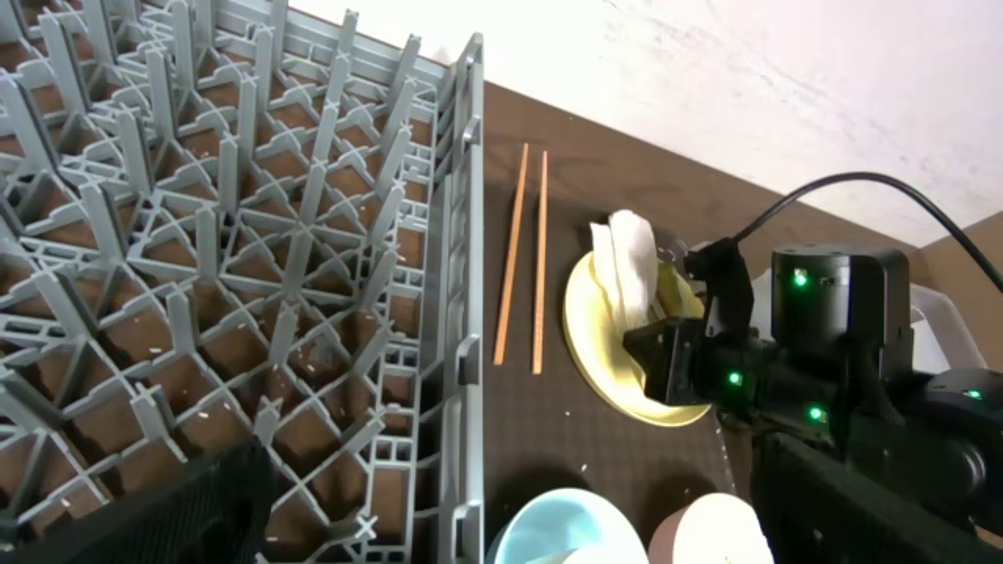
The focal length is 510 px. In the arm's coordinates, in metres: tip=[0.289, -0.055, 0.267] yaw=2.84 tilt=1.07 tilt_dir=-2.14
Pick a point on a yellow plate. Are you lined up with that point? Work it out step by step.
Yellow plate: pixel (611, 370)
Spot straight below the gripper: (299, 550)
Gap right in the image ~ 0.238 m
Gap up in the image ~ 0.157 m
Image right, in the arm's axes = (cos(yaw), sin(yaw)) = (cos(2.84), sin(2.84)) = (-0.955, 0.297)
Image up, in the arm's axes = (-sin(yaw), cos(yaw)) = (-0.297, -0.955)
Move = gap right * image right + gap up * image up = 0.238 * (-0.955, 0.297) + 0.157 * (-0.297, -0.955) = (-0.274, -0.079) m
Target = tip + move = (0.289, -0.055) + (-0.274, -0.079) = (0.015, -0.134) m
Distance to move = sqrt((-0.274)**2 + (-0.079)**2) = 0.285 m
Lined up (within 0.02 m)? 0.285 >= 0.02, so no
